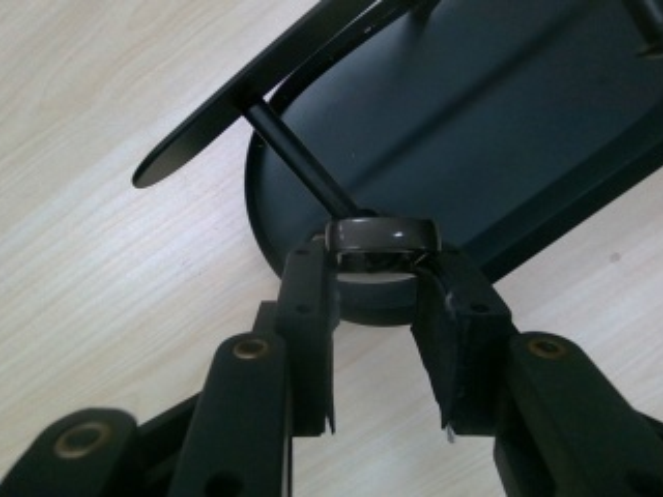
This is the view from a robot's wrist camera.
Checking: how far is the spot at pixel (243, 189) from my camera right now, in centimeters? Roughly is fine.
It's 26 centimeters away.
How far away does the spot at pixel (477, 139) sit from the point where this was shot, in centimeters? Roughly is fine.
It's 26 centimeters away.
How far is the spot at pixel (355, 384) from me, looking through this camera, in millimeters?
The depth is 283 millimeters.
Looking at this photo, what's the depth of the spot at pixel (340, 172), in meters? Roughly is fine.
It's 0.26 meters away.
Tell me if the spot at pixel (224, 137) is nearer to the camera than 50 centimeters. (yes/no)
yes
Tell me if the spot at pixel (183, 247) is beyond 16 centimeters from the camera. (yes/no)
yes
